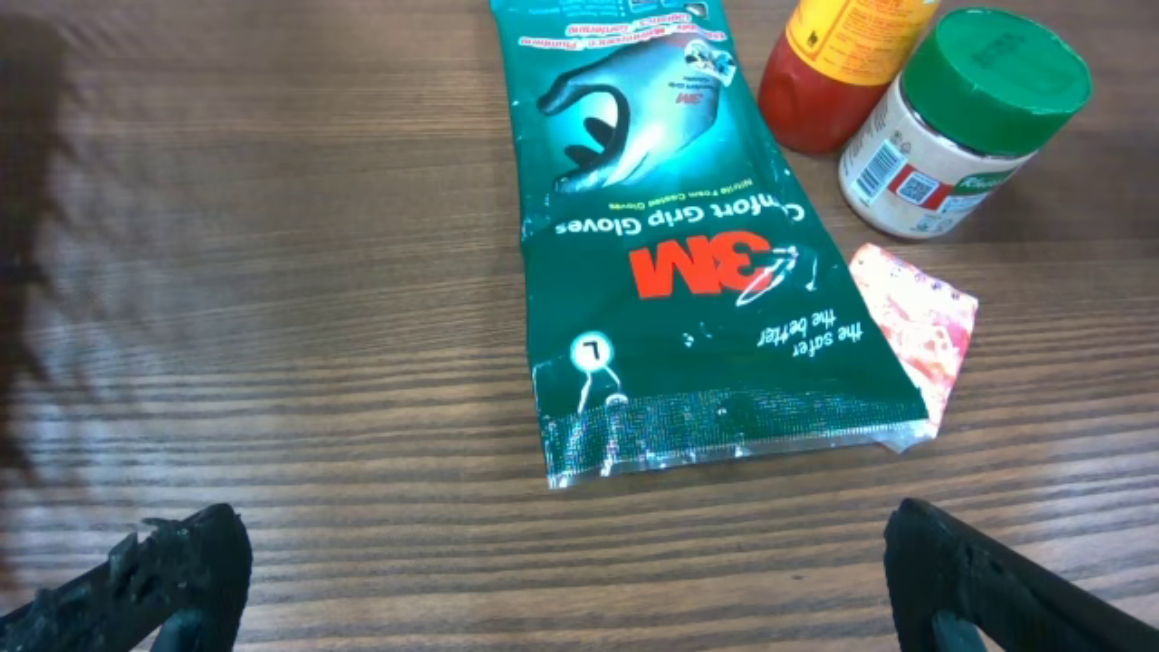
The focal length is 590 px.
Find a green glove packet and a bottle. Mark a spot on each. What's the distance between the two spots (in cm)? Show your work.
Green glove packet: at (710, 354), depth ≈ 22.0 cm
Bottle: at (991, 87), depth ≈ 23.0 cm
Gap across the image ≈ 15.4 cm
Depth gap = 23.0 − 22.0 = 1.0 cm
Total distance = √(gap across the image² + depth gap²) = √(15.4² + 1.0²) = 15.4 cm
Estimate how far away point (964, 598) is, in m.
0.076
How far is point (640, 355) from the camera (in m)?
0.218
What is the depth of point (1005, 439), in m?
0.249
